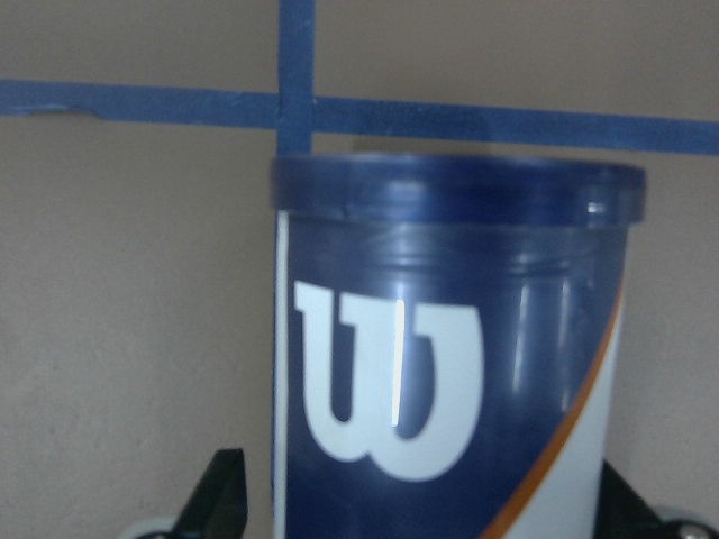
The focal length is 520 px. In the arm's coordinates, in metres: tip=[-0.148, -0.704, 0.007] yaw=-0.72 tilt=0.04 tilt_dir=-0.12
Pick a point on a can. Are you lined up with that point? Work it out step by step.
Can: pixel (449, 371)
Going straight down, the gripper lands at: (400, 457)
Gap right in the picture: about 0.009 m
Gap up in the picture: about 0.036 m
Picture right, in the arm's axes = (cos(yaw), sin(yaw)) = (cos(-0.72), sin(-0.72)) = (0.752, -0.659)
Picture up, in the arm's axes = (-sin(yaw), cos(yaw)) = (0.659, 0.752)
Move = gap right * picture right + gap up * picture up = 0.009 * (0.752, -0.659) + 0.036 * (0.659, 0.752) = (0.030, 0.021) m
Target = tip + move = (-0.148, -0.704) + (0.030, 0.021) = (-0.118, -0.683) m
Distance to move = sqrt(0.030^2 + 0.021^2) = 0.037 m
Lined up (within 0.02 m)? 0.037 >= 0.02, so no
